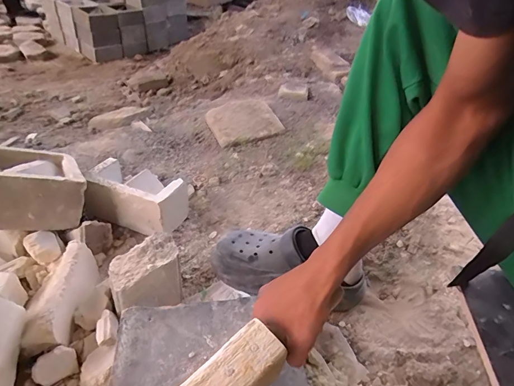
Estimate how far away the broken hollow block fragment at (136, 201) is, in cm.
75.5
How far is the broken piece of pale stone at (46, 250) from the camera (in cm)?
63.4
